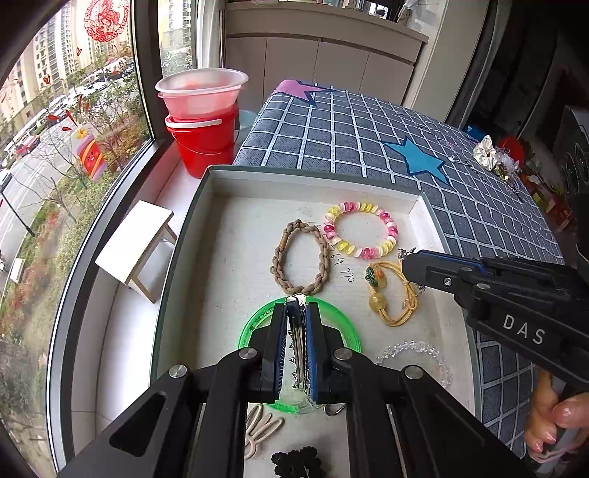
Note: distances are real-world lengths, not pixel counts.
[request] What is the Euclidean distance between the spot at (312, 85) and the spot at (459, 328)? Round it.
[reply] 22 inches
[request] Please compute the straight-line distance between the tray at (206, 191) and the spot at (336, 286). Round it.
[reply] 5 inches
[request] For this image, is the spot at (410, 214) less than 10 inches away from the camera? Answer yes or no.
[reply] yes
